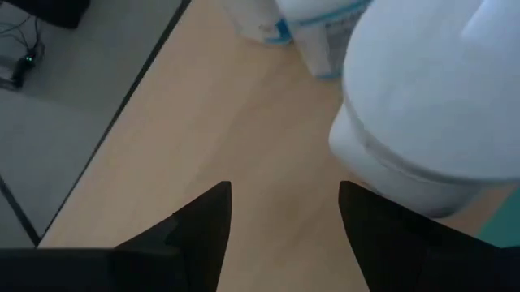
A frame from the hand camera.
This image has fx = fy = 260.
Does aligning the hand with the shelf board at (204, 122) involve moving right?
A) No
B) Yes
A
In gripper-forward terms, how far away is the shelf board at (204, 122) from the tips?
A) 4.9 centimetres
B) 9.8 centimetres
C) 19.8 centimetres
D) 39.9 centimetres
A
